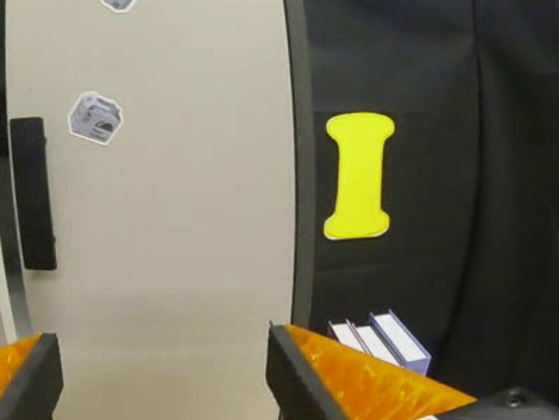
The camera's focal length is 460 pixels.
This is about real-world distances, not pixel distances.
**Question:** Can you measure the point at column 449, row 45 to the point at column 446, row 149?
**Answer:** 27.7 cm

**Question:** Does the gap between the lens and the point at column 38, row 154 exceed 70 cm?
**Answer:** no

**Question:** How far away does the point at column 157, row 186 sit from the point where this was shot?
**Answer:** 35.7 cm

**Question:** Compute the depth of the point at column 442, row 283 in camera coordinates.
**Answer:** 109.3 cm

